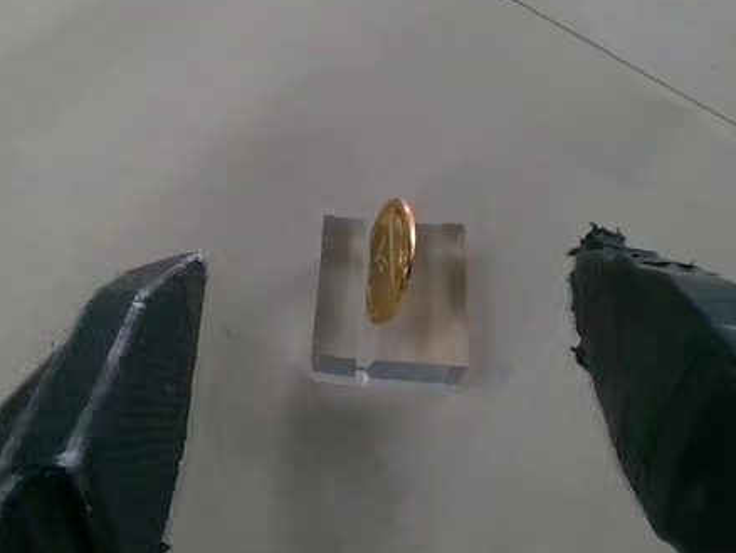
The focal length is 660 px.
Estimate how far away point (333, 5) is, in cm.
17.8
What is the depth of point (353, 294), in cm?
12.8
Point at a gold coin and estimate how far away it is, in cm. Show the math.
Location: (389, 259)
Edges: (389, 320), (395, 198)
Size in pixels = sqrt((395 - 389)^2 + (320 - 198)^2) = 122 px
True size: about 2.2 cm
Depth = focal length * true size / size in pixels = 660 * 2.2 / 122 = 11.9 cm
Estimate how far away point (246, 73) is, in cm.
16.5
